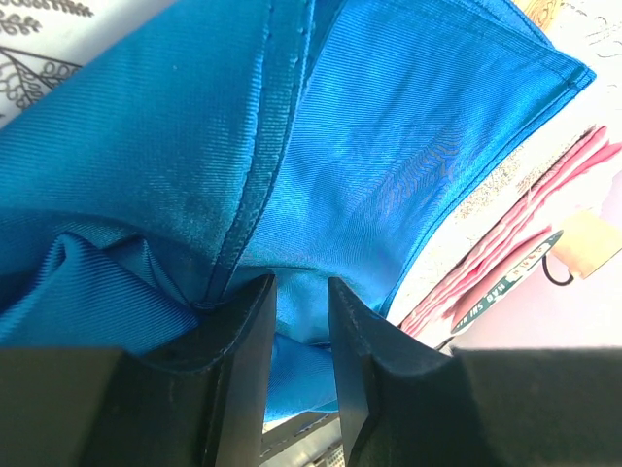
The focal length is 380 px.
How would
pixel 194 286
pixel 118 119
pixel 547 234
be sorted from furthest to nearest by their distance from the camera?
pixel 547 234, pixel 194 286, pixel 118 119

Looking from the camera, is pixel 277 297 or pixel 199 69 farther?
pixel 277 297

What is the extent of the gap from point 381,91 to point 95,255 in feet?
0.307

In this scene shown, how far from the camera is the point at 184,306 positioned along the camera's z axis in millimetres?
114

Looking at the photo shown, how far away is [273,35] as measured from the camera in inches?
3.19

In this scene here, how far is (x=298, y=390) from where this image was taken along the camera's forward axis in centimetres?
17.7

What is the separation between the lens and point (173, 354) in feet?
0.237

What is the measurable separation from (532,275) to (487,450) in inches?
33.90

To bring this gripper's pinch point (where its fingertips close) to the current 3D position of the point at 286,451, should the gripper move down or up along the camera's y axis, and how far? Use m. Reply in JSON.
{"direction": "down", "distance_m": 0.276}

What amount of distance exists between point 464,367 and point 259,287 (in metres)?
0.097

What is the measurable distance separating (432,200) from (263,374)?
12.6 cm

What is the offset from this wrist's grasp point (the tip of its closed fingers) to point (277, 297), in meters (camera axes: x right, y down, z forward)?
(-0.010, 0.007, 0.011)

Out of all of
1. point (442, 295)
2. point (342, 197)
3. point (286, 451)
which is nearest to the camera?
point (342, 197)

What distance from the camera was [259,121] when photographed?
92mm

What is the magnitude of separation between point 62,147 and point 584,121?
1.114ft

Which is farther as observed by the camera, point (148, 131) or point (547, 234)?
point (547, 234)

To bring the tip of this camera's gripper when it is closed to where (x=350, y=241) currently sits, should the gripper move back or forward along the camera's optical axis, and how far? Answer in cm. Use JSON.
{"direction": "forward", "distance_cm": 1.9}

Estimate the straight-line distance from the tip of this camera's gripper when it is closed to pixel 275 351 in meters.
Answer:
0.044

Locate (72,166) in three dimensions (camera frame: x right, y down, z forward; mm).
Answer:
(-43, -13, 71)

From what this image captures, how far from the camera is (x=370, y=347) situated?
0.077 metres

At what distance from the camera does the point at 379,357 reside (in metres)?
0.071

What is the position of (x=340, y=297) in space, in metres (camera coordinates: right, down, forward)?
(0.011, 0.018, 0.114)

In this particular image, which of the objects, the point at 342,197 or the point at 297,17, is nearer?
the point at 297,17

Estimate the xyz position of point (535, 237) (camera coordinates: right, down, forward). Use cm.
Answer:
(28.2, 0.1, 45.9)

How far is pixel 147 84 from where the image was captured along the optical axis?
0.232ft

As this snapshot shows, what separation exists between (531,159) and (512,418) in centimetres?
28.0

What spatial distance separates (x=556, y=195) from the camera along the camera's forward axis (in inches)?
13.19
